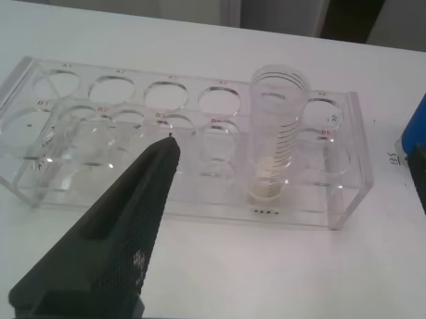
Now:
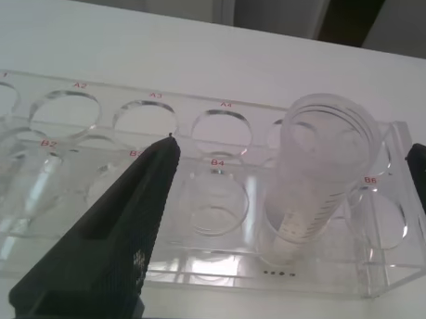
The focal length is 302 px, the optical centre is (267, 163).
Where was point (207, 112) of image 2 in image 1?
[209, 88]
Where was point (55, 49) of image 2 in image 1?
[93, 50]
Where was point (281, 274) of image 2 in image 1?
[268, 212]
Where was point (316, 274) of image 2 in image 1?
[295, 212]
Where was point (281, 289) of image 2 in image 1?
[268, 223]
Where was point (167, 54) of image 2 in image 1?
[180, 51]
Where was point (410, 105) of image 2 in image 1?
[383, 88]
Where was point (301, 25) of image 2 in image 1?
[303, 24]
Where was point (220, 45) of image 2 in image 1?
[223, 43]
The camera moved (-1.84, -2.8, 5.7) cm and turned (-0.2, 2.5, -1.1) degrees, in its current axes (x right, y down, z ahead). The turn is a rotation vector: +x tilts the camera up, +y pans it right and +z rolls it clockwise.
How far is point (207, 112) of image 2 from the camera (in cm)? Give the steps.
Match in image 1: (209, 88)
Lens distortion: small
With the camera's turn undone = (209, 88) rotated by (0.2, -2.5, 1.1) degrees = (197, 85)
Shift in y = 85 − 112 = -27 px
Pixels from centre = 85 − 163 = -78 px
Depth = (focal length × move down − pixels from centre × move ahead) / shift = (302 × (-2.8) − (-78) × 5.7) / (-27) = (-845.6 − (-444.6)) / (-27) = -401 / (-27) = 14.9 cm
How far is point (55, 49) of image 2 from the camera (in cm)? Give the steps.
Match in image 1: (93, 50)
Lens distortion: small
With the camera's turn undone = (93, 50) rotated by (0.2, -2.5, 1.1) degrees = (77, 42)
Shift in x = 77 − 55 = 22 px
Pixels from centre = 77 − 267 = -190 px
Depth = (focal length × move right − pixels from centre × move ahead) / shift = (302 × (-1.84) − (-190) × 5.7) / 22 = (-555.68 − (-1083)) / 22 = 527.32 / 22 = 24.0 cm
